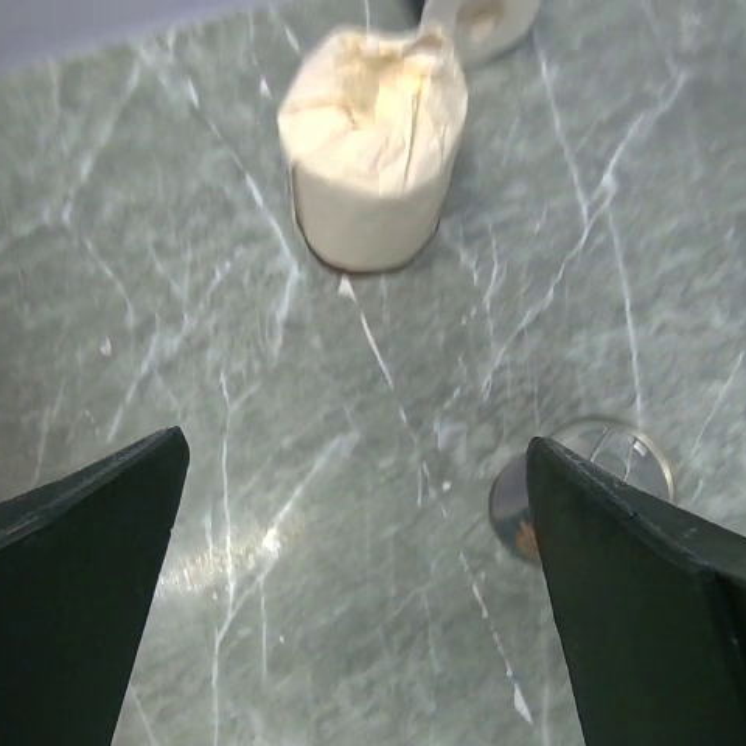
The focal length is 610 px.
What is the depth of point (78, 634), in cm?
9.9
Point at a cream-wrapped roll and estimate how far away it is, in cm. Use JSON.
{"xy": [373, 104], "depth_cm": 35.7}
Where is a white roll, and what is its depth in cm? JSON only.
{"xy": [484, 27], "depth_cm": 48.8}
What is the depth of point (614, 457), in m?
0.310
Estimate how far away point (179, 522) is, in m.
0.396
